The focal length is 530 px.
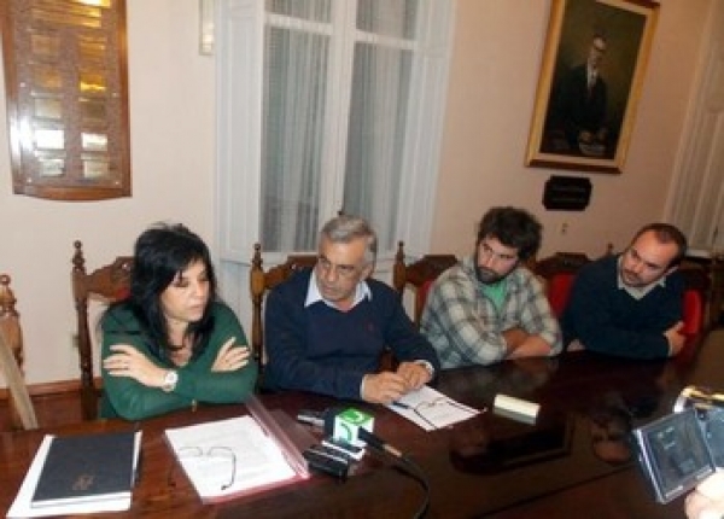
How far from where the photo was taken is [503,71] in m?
3.11

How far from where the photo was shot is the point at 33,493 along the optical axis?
82cm

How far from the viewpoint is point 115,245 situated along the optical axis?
239cm

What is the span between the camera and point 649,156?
3980mm

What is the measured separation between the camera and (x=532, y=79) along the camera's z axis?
323 centimetres

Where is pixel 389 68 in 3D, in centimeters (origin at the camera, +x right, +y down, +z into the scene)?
(14, -98, 272)

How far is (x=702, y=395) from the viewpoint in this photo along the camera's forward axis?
977 mm

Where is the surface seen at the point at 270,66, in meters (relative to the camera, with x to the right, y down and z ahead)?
(-0.42, -0.89, 2.43)

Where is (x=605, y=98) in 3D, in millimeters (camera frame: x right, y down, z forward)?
(1602, -1062, 3479)

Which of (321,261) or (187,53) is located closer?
(321,261)

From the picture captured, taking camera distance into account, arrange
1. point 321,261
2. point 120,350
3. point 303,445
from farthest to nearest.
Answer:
point 321,261 → point 120,350 → point 303,445

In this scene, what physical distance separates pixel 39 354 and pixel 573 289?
7.55 feet

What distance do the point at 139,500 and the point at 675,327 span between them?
1.81 m

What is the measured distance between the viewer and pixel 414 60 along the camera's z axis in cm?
280

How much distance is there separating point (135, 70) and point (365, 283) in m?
1.44

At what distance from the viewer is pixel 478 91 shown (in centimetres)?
305

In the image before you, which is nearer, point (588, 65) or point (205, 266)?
point (205, 266)

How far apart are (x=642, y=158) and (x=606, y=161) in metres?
0.47

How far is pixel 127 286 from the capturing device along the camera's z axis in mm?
1636

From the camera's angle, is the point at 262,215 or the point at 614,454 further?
the point at 262,215

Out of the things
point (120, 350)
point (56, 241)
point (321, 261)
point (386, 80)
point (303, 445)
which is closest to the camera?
point (303, 445)

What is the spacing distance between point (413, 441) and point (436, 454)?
0.20 ft

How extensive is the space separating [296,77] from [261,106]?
0.26 m
